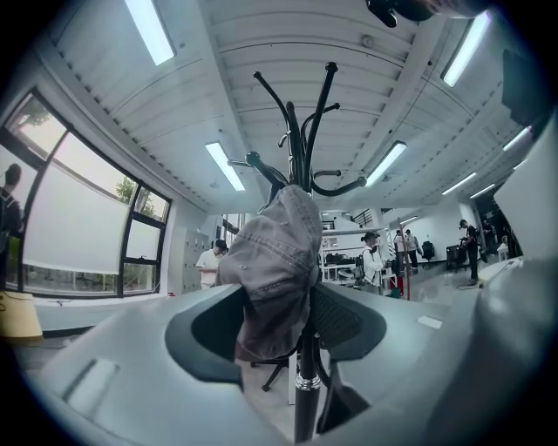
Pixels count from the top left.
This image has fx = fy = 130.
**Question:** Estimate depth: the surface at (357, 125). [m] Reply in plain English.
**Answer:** From the viewpoint of this photo, the surface at (357, 125) is 1.43 meters away.

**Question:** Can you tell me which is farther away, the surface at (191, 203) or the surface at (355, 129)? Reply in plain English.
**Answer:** Out of the surface at (191, 203) and the surface at (355, 129), the one further from the camera is the surface at (191, 203).

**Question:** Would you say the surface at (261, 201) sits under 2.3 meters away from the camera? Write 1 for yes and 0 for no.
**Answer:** 0

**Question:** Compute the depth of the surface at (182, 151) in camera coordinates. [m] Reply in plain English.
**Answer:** The camera sees the surface at (182, 151) at a depth of 1.73 meters.

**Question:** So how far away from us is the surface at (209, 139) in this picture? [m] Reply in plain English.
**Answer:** From the lens, the surface at (209, 139) is about 1.63 meters away.

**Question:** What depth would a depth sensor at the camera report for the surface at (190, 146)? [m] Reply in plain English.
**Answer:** The distance between the lens and the surface at (190, 146) is 1.68 meters.

